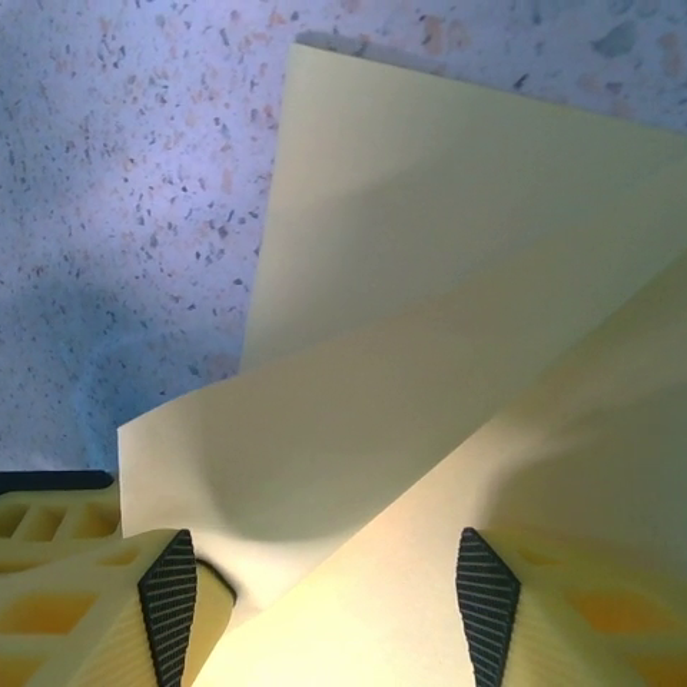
the paper located at <412, 178> in-plane end effector correction: 1 centimeter to the right, then 6 centimeters up.
the paper located at <412, 178> z distance from camera: 9 centimeters.
